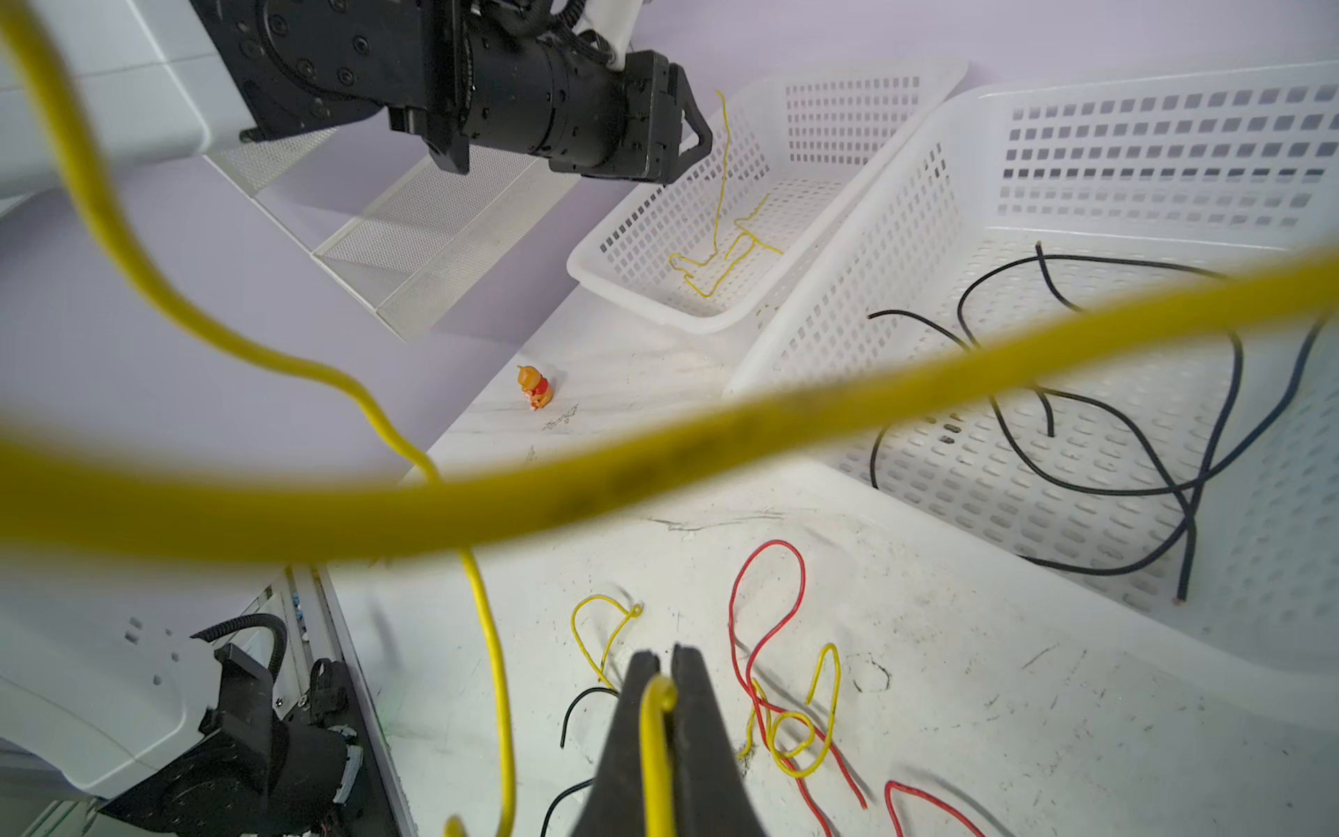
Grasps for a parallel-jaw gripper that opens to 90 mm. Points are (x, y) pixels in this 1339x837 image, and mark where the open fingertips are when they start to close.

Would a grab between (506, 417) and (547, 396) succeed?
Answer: No

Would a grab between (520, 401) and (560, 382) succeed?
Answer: Yes

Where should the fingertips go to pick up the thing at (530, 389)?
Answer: [[524, 407], [555, 377]]

